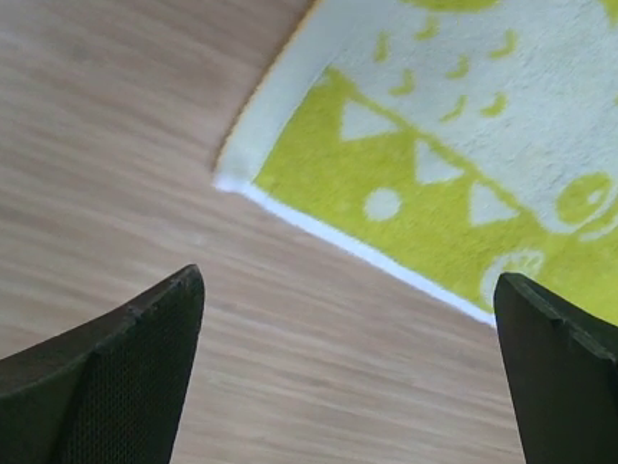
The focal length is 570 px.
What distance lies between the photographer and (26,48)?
0.599 ft

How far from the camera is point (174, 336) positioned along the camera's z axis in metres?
0.129

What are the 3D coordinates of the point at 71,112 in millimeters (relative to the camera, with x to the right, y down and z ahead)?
(-79, -40, 195)

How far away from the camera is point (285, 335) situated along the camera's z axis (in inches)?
10.18

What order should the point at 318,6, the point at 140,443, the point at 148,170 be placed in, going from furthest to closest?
the point at 148,170
the point at 318,6
the point at 140,443

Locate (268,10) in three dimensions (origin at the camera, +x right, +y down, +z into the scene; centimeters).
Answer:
(-1.3, -7.1, 18.0)

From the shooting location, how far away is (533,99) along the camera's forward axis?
7.96 inches

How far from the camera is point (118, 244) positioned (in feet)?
0.740

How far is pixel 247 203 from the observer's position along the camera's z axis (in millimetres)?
219

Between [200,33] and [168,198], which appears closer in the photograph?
[200,33]

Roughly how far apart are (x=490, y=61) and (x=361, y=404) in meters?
0.181

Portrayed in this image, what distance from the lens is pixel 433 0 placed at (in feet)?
0.594

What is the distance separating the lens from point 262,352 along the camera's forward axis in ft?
0.865

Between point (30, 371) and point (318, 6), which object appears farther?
point (318, 6)

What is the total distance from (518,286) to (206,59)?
12.4 cm

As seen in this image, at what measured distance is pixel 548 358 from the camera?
0.346 feet

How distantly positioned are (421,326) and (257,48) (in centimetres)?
14.8

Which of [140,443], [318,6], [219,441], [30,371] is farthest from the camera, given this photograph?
[219,441]

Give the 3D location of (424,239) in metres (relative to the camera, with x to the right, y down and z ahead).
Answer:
(0.049, 0.003, 0.234)

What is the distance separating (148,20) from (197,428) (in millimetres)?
197

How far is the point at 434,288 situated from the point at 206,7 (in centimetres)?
14.9

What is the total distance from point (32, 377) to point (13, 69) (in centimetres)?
13.7

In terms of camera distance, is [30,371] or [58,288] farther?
[58,288]
